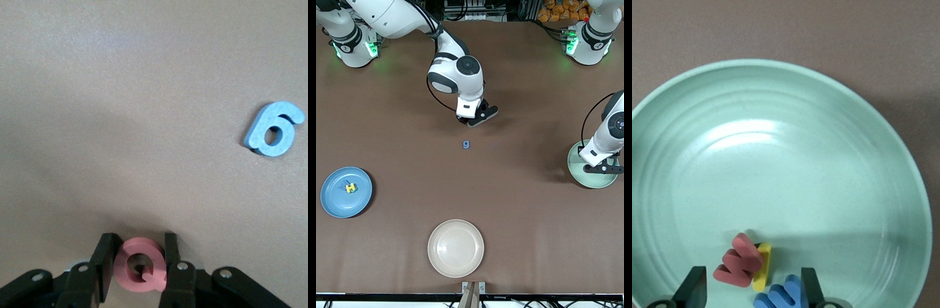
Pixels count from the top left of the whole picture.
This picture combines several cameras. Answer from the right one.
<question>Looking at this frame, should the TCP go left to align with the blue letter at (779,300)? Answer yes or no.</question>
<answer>no</answer>
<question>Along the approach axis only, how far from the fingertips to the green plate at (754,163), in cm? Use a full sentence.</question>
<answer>Measured along the approach axis, the fingertips are short of the green plate at (754,163) by 2.5 cm.</answer>
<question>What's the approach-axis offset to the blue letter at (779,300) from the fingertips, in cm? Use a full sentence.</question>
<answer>Counting only the direction the gripper points, the blue letter at (779,300) is ahead of the jaw tips by 2.9 cm.</answer>
